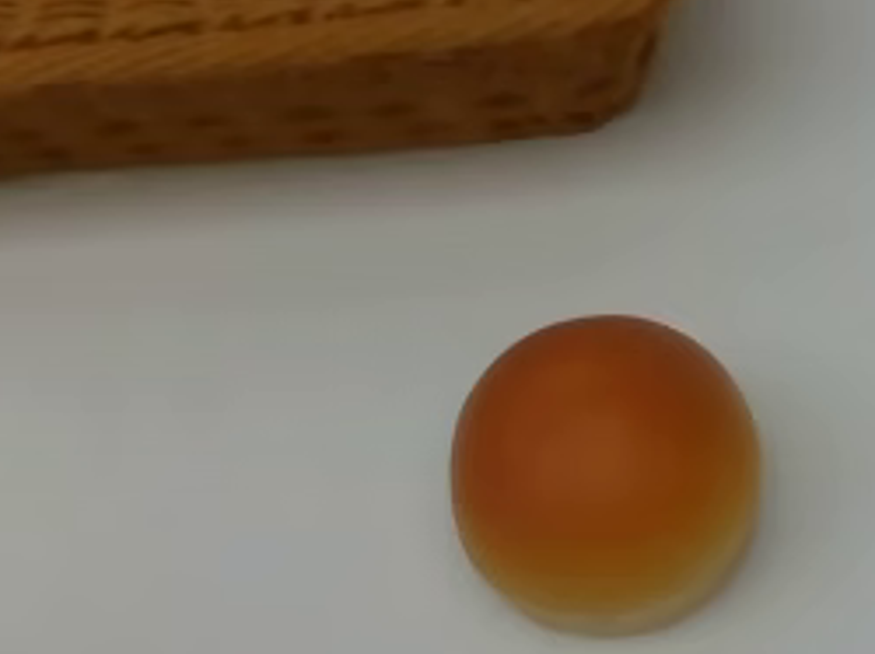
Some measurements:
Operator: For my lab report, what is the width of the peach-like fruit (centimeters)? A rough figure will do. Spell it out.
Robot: six centimetres
